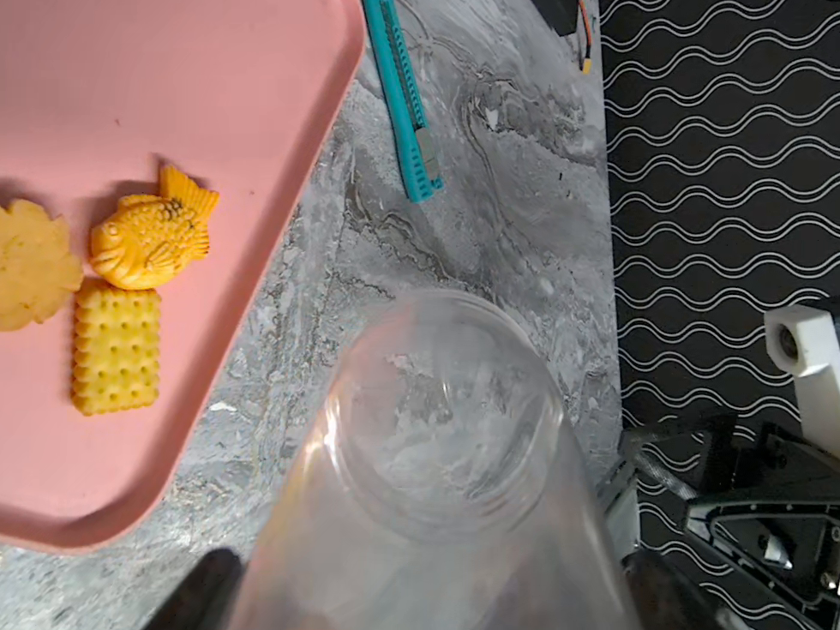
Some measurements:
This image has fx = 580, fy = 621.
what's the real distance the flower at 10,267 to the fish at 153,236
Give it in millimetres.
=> 50 millimetres
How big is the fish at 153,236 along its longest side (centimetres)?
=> 5.6 centimetres
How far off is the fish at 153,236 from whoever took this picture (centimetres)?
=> 23.9 centimetres
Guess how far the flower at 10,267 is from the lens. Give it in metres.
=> 0.202 metres
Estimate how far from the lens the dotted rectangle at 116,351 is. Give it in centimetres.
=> 23.1 centimetres
